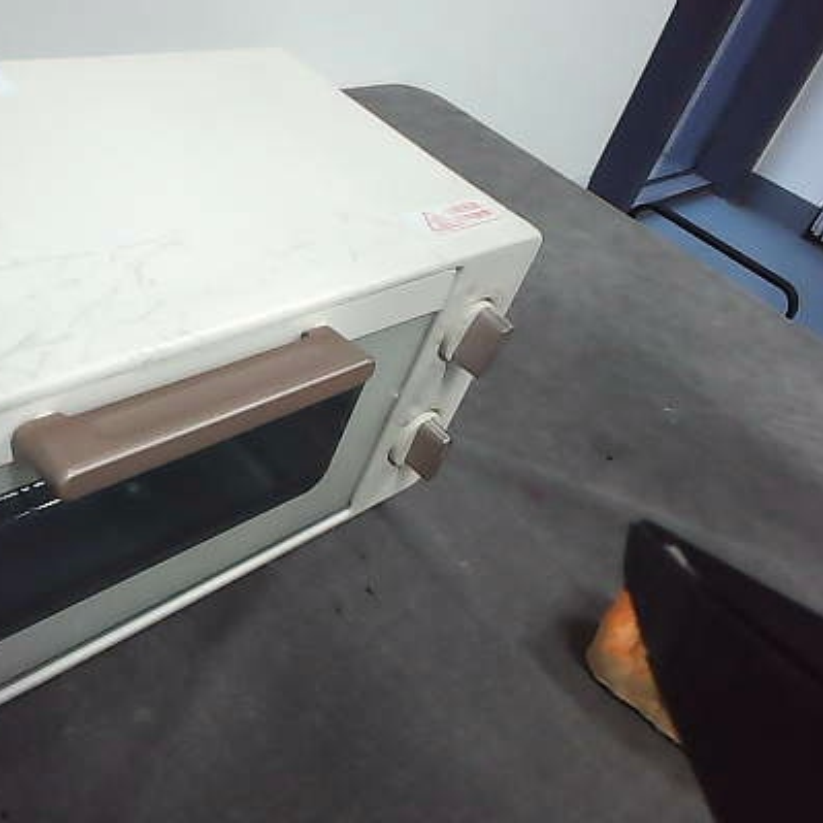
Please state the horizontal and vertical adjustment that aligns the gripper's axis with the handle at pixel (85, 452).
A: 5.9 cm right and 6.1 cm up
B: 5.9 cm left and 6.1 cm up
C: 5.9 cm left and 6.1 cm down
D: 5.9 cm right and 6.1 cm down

C

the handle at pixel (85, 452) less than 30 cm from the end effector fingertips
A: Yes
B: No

A

